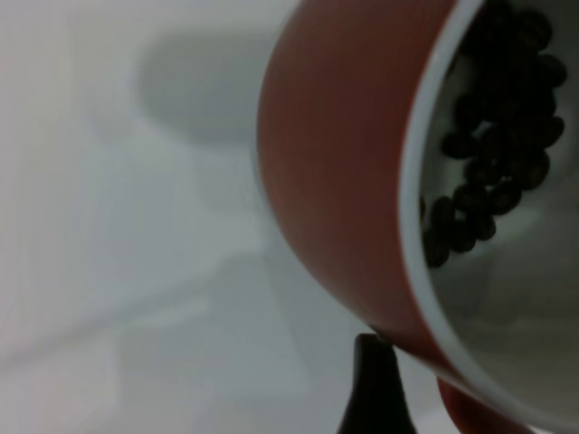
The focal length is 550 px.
### Does the gap between the lens and pixel column 23, row 190 exceed 0.09m? Return JSON.
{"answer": true}

### Does the camera see pixel column 349, row 339 at a greater distance than pixel column 20, row 20? Return JSON.
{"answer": true}

### So how far away from us is pixel column 571, row 134 in this picture? Measure in m. Round it. Return JSON.
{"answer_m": 0.18}

### Compute the norm of the vector from pixel column 23, row 190 to pixel column 349, row 339. Measure in m. Round it. Return JSON.
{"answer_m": 0.11}

